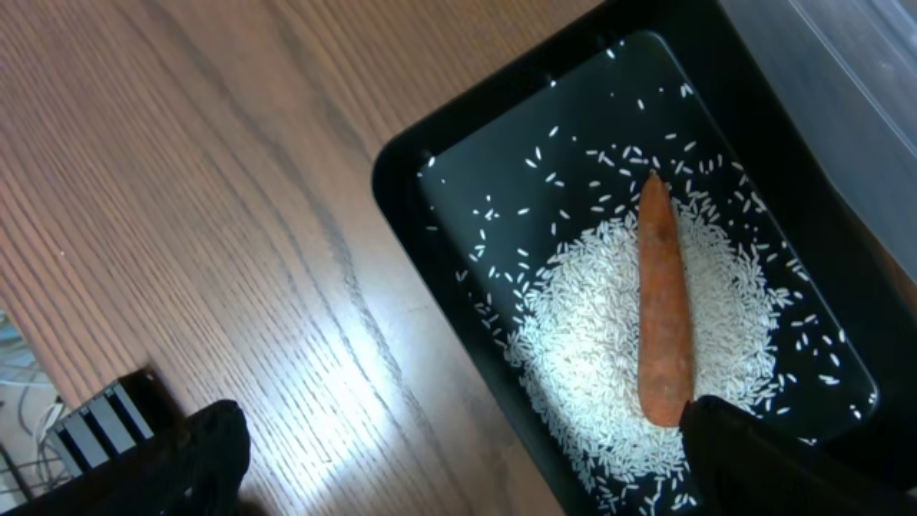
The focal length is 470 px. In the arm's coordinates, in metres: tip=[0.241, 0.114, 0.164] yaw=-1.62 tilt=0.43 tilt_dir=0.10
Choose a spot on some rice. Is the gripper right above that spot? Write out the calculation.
Rice: pixel (575, 344)
Going straight down, the gripper lands at: (479, 309)
Offset right in the image ≈ 0.053 m
Offset up in the image ≈ -0.018 m
Image right, in the arm's axes = (cos(yaw), sin(yaw)) = (cos(-1.62), sin(-1.62)) = (-0.049, -0.999)
Image up, in the arm's axes = (-sin(yaw), cos(yaw)) = (0.999, -0.049)
Move = offset right * image right + offset up * image up = 0.053 * (-0.049, -0.999) + (-0.018) * (0.999, -0.049) = (-0.021, -0.052) m
Goal = tip + move = (0.241, 0.114) + (-0.021, -0.052) = (0.220, 0.062) m
Length of the move = sqrt((-0.021)^2 + (-0.052)^2) = 0.056 m
Lined up (within 0.02 m)? 0.056 >= 0.02, so no
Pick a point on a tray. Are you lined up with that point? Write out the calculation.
Tray: pixel (635, 50)
Going straight down, the gripper lands at: (479, 309)
Offset right in the image ≈ 0.083 m
Offset up in the image ≈ 0.143 m
Image right, in the arm's axes = (cos(yaw), sin(yaw)) = (cos(-1.62), sin(-1.62)) = (-0.049, -0.999)
Image up, in the arm's axes = (-sin(yaw), cos(yaw)) = (0.999, -0.049)
Move = offset right * image right + offset up * image up = 0.083 * (-0.049, -0.999) + 0.143 * (0.999, -0.049) = (0.139, -0.090) m
Goal = tip + move = (0.241, 0.114) + (0.139, -0.090) = (0.380, 0.024) m
Length of the move = sqrt(0.139^2 + (-0.090)^2) = 0.166 m
Lined up (within 0.02 m)? 0.166 >= 0.02, so no
